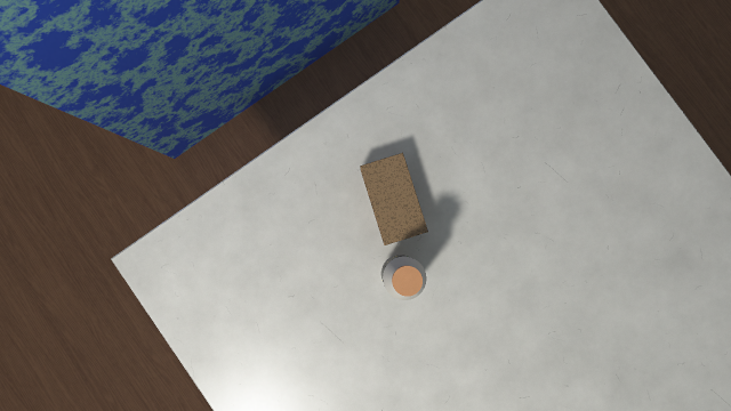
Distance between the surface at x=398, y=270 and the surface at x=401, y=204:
11.8 cm
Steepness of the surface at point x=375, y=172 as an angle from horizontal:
0°
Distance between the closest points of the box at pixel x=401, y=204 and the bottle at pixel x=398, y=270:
1.6 cm
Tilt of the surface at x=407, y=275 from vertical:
90°
